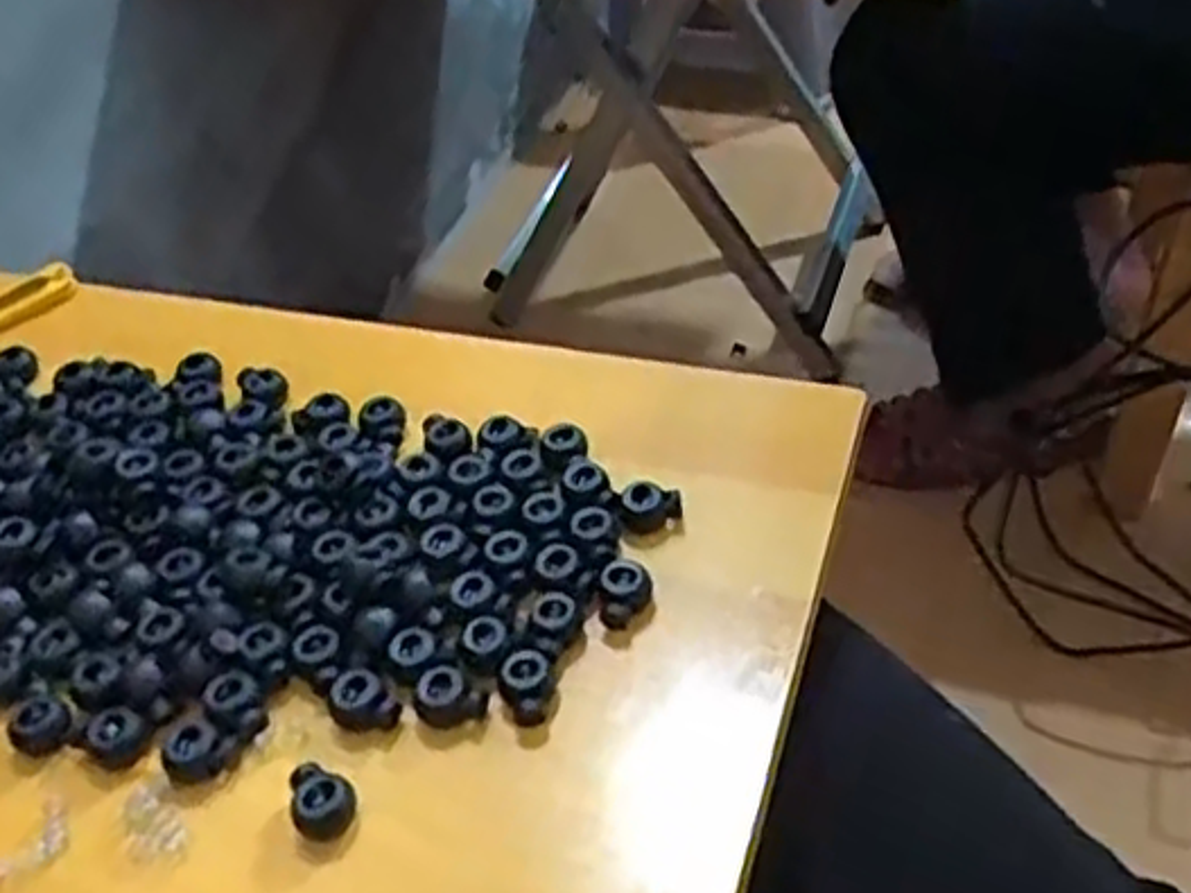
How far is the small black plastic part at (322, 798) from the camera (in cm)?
36.1
